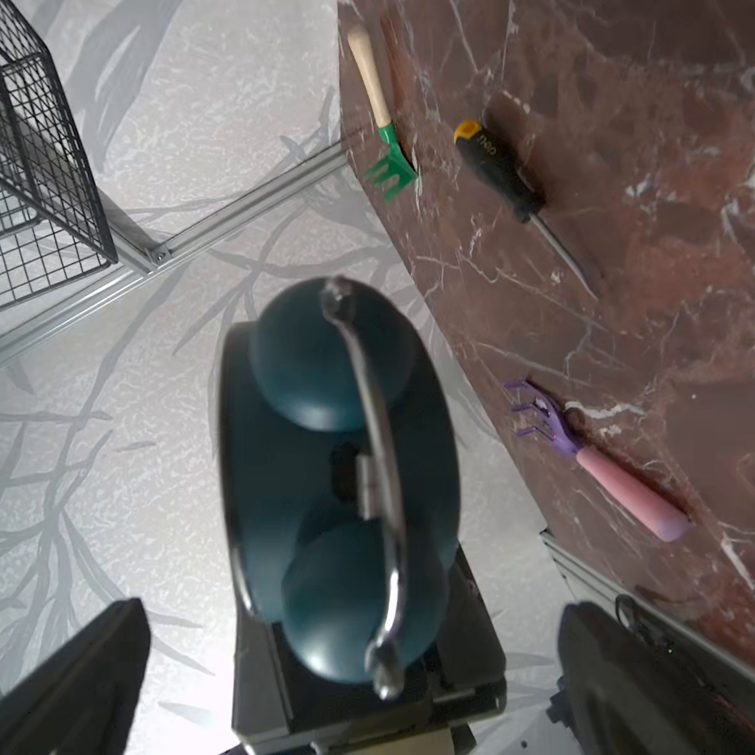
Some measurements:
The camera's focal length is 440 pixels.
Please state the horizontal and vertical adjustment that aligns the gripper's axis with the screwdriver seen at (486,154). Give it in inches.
3.9 in right and 3.0 in up
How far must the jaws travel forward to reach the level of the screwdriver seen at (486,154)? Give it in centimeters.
29.2 cm
